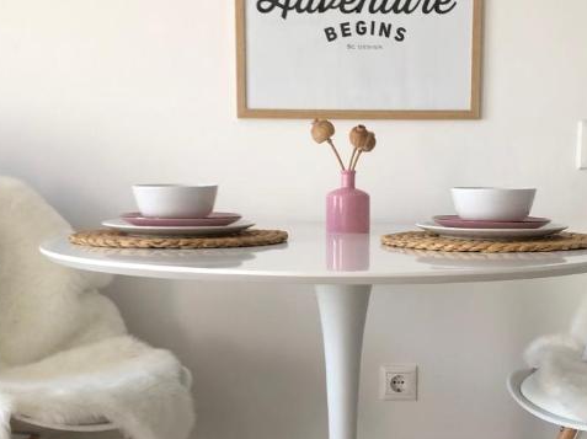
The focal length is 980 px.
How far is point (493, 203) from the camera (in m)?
1.56
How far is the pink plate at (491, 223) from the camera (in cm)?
156.1
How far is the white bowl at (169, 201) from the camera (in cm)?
156.2
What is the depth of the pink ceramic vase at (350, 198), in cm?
177.4
